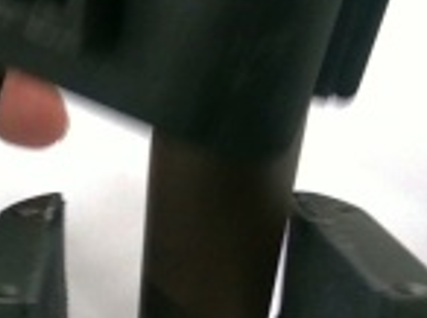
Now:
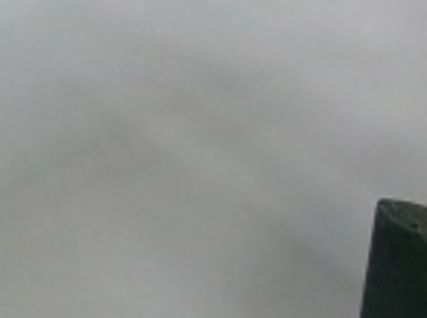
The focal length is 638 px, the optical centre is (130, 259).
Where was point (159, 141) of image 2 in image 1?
hidden
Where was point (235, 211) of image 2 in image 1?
hidden
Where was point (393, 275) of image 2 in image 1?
on the gripper
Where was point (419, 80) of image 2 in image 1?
out of view
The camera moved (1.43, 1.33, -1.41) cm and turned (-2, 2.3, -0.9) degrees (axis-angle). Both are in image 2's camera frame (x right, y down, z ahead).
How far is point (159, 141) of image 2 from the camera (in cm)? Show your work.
Match in image 1: hidden, so can't triangulate
Depth by eye ≈ 24.6 cm
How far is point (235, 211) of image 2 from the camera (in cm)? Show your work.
Match in image 1: hidden, so can't triangulate
Depth by eye ≈ 21.3 cm
